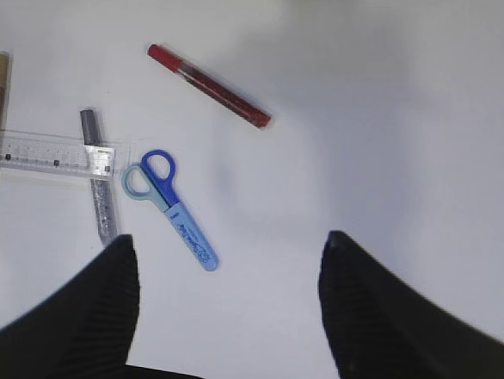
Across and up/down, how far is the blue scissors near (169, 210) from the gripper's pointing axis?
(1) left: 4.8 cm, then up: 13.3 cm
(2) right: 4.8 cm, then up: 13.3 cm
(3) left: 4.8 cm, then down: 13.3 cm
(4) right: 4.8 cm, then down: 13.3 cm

3

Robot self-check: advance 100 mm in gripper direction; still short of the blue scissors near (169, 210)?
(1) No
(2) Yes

2

